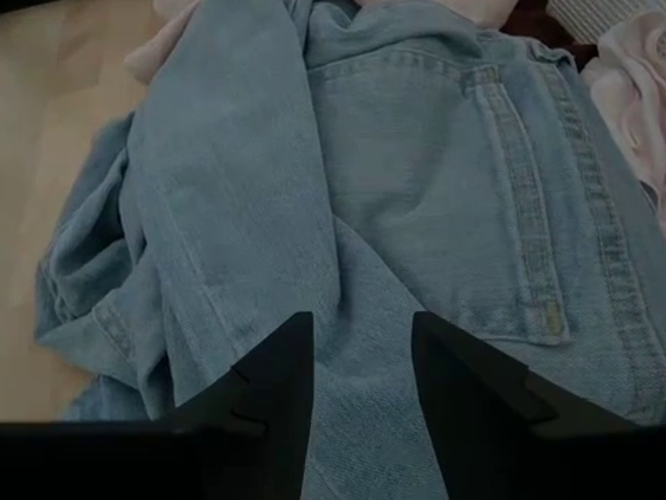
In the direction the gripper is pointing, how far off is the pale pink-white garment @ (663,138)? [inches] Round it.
5 in.
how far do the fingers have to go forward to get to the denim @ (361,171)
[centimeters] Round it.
11 cm.
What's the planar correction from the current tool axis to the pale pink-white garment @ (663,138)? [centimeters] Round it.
Right 15 cm / up 3 cm.
